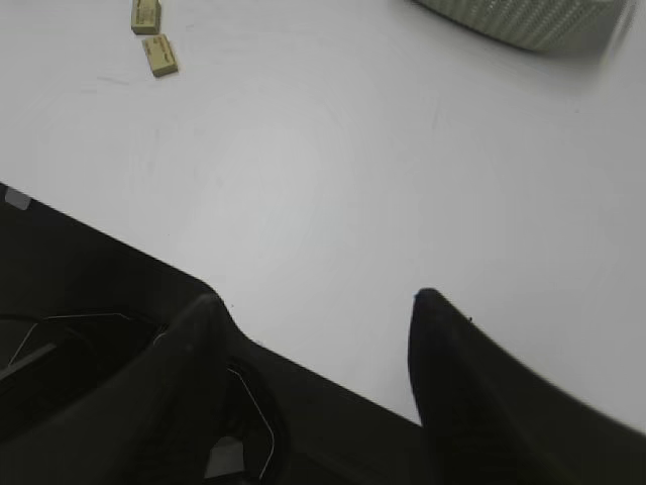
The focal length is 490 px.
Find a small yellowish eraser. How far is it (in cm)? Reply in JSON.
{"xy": [157, 50], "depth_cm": 42.9}
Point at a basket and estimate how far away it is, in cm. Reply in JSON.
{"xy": [528, 24], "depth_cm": 40.4}
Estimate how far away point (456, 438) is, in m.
0.09
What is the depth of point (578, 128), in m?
0.43
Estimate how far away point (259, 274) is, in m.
0.39
